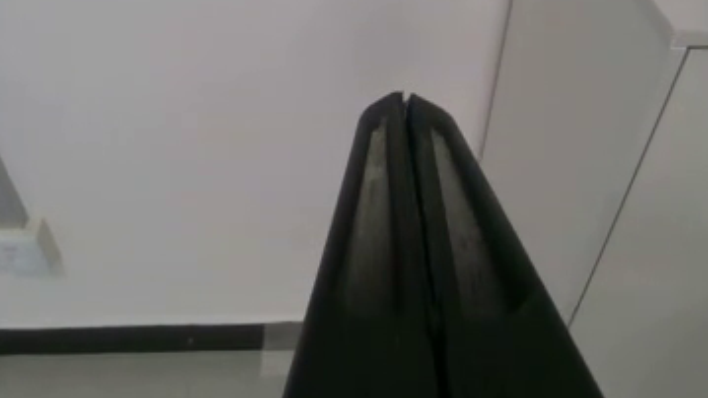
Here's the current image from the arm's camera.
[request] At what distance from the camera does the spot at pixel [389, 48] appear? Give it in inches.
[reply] 25.9 inches or so.
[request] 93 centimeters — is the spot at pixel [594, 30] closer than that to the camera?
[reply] Yes.
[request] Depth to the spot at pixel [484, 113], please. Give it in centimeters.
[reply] It's 72.7 centimeters away.
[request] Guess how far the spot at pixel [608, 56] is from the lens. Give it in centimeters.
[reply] It's roughly 40.7 centimeters from the lens.
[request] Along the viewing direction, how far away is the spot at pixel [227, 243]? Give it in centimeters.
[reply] 88.0 centimeters or so.
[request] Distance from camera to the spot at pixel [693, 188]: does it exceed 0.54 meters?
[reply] No.
